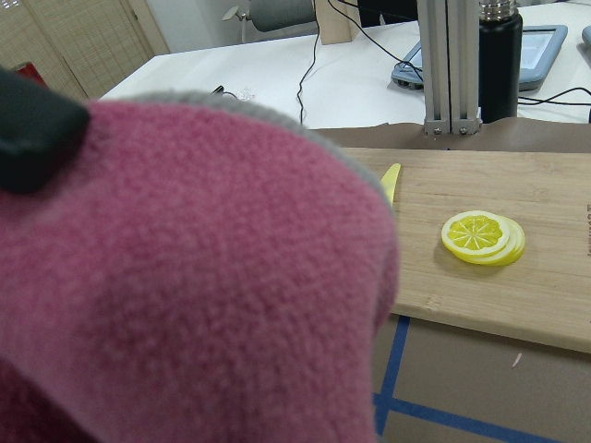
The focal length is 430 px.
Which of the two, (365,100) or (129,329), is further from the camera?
(365,100)

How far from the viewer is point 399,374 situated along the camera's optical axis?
35.6 cm

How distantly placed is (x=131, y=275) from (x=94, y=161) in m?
0.023

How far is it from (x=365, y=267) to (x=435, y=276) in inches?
13.16

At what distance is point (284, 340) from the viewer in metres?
0.075

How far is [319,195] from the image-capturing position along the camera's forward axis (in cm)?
8.7

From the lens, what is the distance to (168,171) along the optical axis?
8.0cm

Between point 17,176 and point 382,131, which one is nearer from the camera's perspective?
point 17,176

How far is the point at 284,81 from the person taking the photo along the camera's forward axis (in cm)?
112.1

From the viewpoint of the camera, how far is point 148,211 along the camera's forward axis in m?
0.075

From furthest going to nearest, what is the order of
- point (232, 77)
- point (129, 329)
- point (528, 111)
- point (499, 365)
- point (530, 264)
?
point (232, 77)
point (528, 111)
point (530, 264)
point (499, 365)
point (129, 329)

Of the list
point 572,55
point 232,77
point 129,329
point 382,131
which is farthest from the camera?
point 232,77

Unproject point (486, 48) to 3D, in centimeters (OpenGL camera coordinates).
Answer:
(28.1, 25.5, -63.2)

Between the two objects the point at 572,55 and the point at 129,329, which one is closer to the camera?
the point at 129,329

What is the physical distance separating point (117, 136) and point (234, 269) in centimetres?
3.4

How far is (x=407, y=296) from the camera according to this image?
1.283ft

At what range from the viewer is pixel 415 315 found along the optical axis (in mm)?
387

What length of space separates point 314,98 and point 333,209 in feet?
3.151

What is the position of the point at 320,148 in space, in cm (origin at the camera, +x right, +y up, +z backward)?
(0.5, 1.6, -9.4)

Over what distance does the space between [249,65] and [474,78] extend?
898mm

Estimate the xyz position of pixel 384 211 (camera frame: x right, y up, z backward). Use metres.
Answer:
(0.020, 0.002, -0.098)

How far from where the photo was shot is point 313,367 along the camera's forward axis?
76mm

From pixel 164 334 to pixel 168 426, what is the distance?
0.016 meters
